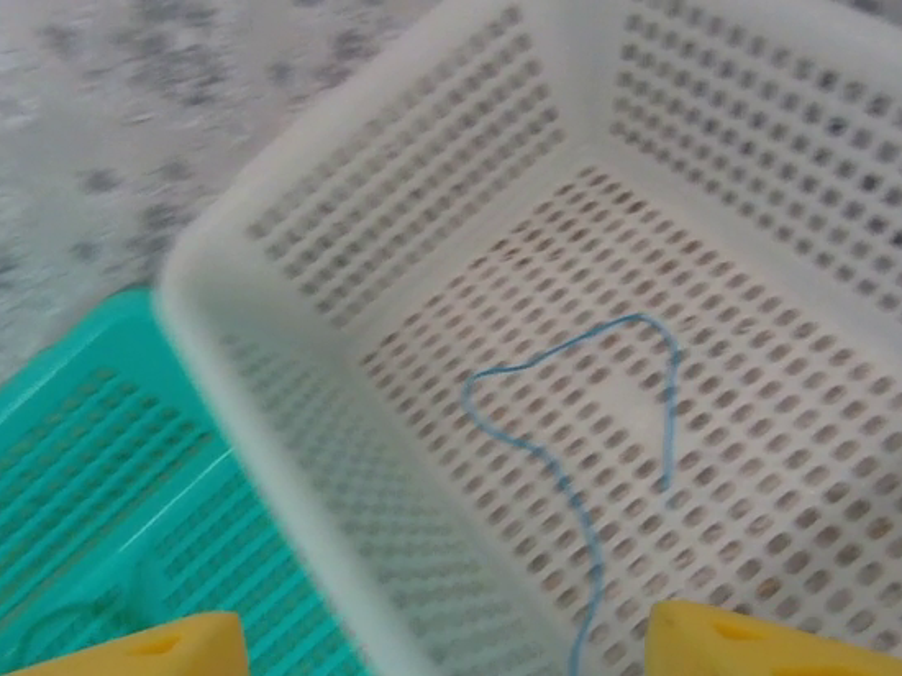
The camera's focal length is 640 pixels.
(1) what correction lines the end effector up with the white basket seen at [724, 168]? horizontal and vertical
Solution: right: 13.4 cm, up: 4.1 cm
(2) How far apart are the jaw tips and the teal basket seen at [86, 516]?
Solution: 31.5 cm
(3) Tell me how much farther the gripper must advance to line up with the white basket seen at [724, 168].
Solution: 24.3 cm
